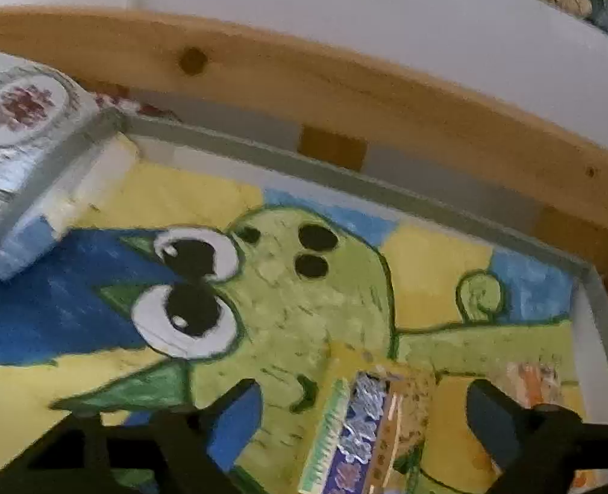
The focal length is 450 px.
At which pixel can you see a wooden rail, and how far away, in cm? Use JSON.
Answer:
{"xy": [361, 102], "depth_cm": 27.6}

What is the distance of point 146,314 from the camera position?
0.704ft

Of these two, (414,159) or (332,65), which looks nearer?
(332,65)

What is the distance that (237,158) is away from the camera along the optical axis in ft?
0.928

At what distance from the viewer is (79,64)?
0.278m

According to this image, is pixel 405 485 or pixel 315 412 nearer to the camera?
pixel 405 485

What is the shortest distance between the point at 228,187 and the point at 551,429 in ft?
0.796

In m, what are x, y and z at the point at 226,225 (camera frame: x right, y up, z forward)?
(-0.047, 0.013, 0.267)

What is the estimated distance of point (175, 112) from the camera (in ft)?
0.949

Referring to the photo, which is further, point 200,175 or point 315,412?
point 200,175

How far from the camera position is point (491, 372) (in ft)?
0.732

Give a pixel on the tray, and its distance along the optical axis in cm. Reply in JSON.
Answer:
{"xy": [596, 295], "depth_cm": 25.0}

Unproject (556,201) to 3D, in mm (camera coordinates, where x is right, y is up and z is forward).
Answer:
(178, 35, 280)

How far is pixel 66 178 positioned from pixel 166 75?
9.7cm

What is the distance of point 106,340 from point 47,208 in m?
0.089

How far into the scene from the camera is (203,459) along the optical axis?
7.7cm

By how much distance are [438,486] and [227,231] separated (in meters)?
0.181

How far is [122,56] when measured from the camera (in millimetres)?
276

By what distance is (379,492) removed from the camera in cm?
15.8
